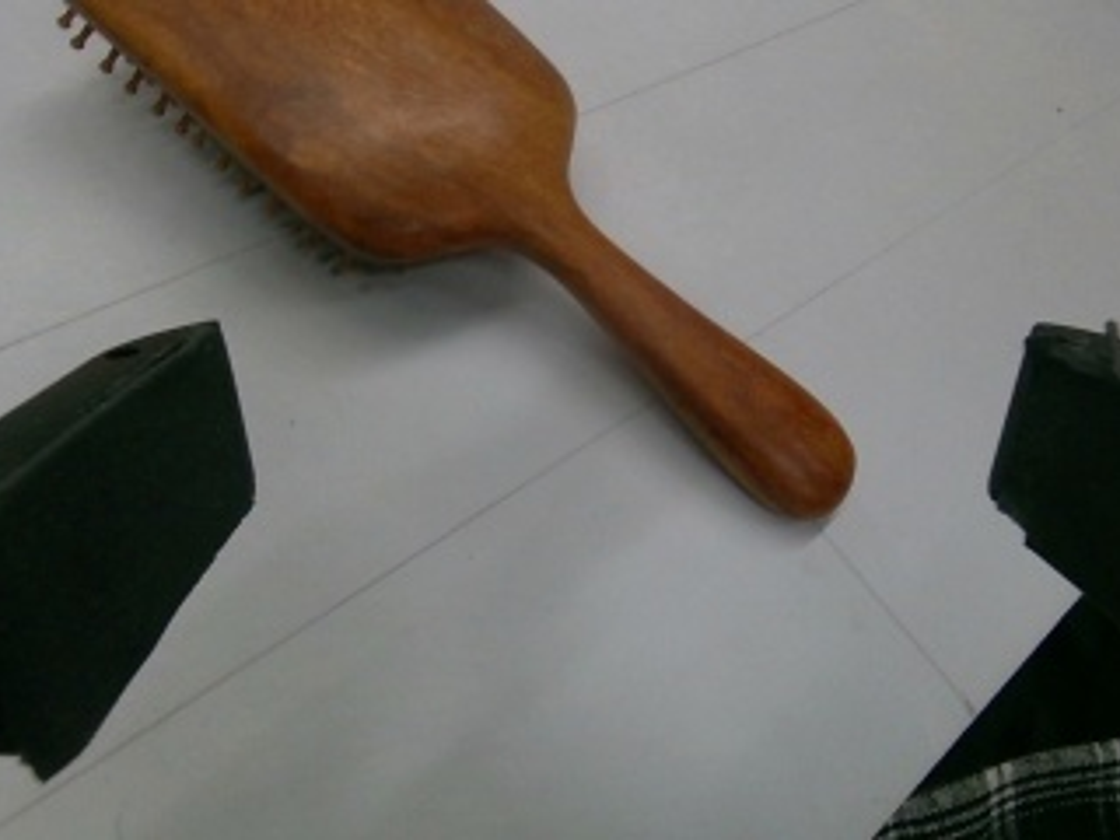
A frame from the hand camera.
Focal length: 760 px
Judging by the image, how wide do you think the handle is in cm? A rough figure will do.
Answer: 2 centimetres
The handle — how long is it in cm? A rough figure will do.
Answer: 10 centimetres
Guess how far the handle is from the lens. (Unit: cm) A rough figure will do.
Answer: 18 centimetres
